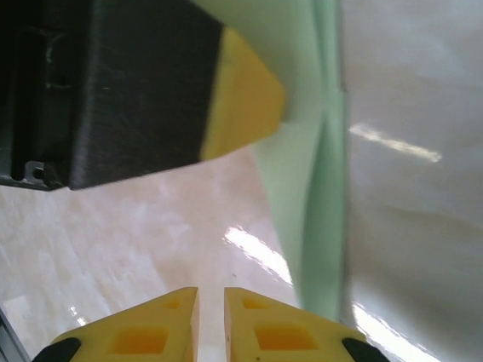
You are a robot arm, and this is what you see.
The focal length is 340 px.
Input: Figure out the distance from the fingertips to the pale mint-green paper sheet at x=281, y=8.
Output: 104 millimetres
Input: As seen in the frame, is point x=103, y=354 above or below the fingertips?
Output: below
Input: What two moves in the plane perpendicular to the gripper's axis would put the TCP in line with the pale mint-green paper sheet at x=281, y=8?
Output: 26 millimetres right and 75 millimetres up
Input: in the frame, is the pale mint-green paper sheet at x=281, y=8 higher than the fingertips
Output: yes
